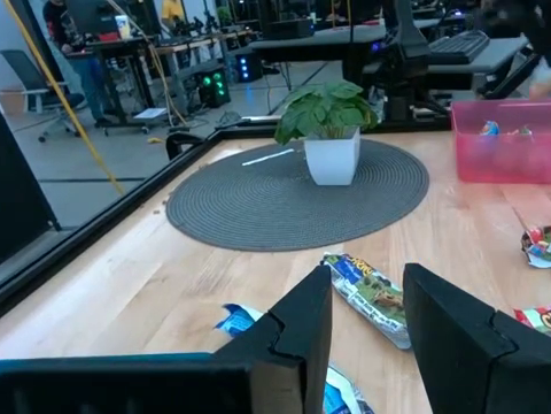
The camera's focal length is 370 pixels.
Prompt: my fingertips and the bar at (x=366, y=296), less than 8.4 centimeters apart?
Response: No.

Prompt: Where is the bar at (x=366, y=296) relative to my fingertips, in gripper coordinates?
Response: Right by 1.9 centimeters / down by 11.6 centimeters / forward by 17.0 centimeters.

